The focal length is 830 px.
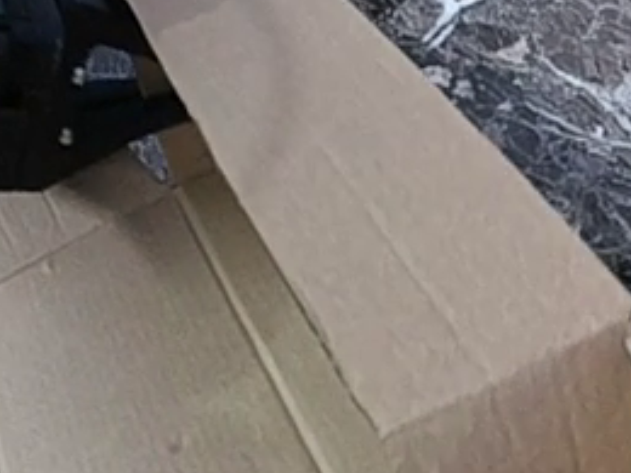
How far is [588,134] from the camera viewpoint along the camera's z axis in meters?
0.313

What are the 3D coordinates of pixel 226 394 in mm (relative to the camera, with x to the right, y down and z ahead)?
(-26, 46, 240)

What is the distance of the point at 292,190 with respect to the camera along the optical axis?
15.8cm

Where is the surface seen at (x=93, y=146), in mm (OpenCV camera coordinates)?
(-68, -28, 248)

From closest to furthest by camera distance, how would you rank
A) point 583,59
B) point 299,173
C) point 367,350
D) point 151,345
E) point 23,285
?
point 367,350 < point 299,173 < point 151,345 < point 23,285 < point 583,59

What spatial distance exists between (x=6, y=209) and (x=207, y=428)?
125mm

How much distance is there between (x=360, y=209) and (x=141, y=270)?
137 millimetres

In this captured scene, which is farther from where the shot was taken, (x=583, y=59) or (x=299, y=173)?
(x=583, y=59)

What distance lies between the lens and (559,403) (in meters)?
0.131

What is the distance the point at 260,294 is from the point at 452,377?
13.6 centimetres

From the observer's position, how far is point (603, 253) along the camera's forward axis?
28.7cm

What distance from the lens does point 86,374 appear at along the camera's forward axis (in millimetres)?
251

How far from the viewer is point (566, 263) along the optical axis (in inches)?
5.41

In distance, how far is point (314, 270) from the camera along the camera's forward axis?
144 millimetres

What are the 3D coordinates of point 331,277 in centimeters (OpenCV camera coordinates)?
(0.3, 0.7, 14.3)

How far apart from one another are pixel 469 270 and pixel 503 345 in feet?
0.052

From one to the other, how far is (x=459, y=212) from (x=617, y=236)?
163 millimetres

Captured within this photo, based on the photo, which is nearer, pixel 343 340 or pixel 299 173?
pixel 343 340

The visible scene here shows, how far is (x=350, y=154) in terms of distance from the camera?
0.162m

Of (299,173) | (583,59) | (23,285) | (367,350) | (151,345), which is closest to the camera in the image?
(367,350)

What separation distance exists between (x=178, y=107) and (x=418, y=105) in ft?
0.380

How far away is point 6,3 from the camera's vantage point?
0.197m

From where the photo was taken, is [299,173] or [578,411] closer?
[578,411]
